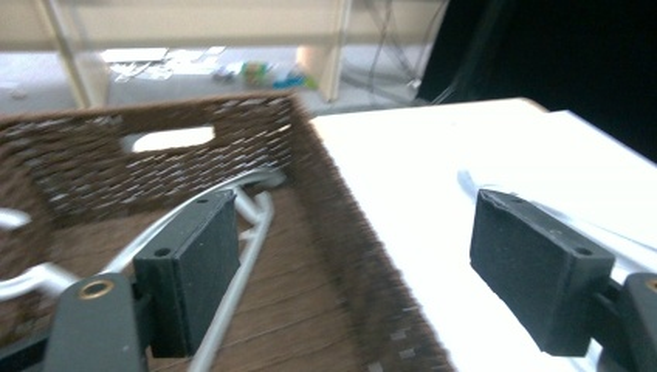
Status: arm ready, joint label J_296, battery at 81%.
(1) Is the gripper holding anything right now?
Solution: Nothing that can be seen.
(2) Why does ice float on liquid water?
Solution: Ice floats because it is less dense than liquid water.
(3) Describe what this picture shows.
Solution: A robot gripper's dark fingers are in front of a brown woven basket with white plastic-looking hangers or rods in it, next to a white surface with another pale rod-like item on it.
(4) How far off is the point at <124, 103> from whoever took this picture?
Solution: As far as I can tell, the point at <124, 103> is 173.0 cm from the camera.
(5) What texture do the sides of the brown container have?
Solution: They have a woven, wicker-like texture.
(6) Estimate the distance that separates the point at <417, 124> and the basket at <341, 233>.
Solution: The actual distance between the point at <417, 124> and the basket at <341, 233> is close to 39.3 cm.
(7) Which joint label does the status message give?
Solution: The joint label is J_296.
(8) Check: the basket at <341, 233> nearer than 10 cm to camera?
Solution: No.
